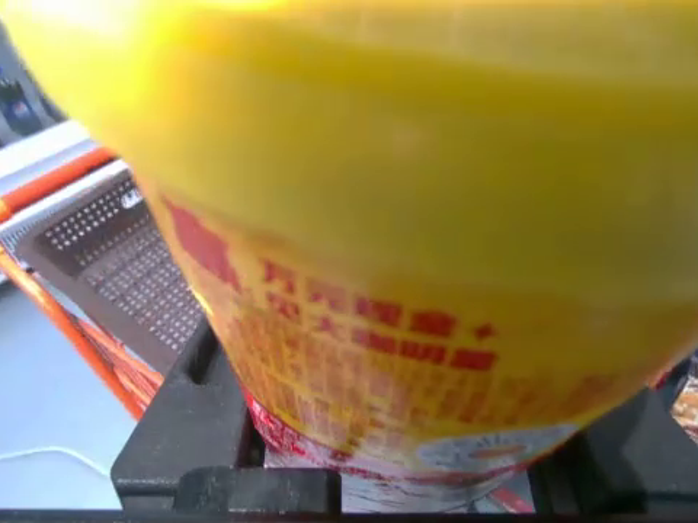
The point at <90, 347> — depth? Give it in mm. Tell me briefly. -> Estimated at 543 mm.
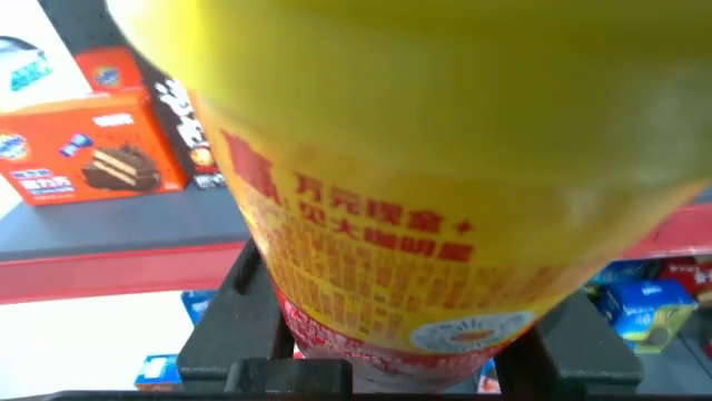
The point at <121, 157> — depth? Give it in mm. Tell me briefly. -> Estimated at 346 mm.
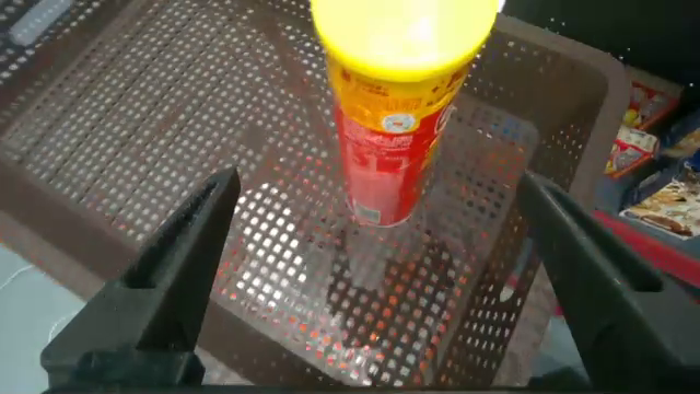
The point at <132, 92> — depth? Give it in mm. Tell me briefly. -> Estimated at 367 mm.
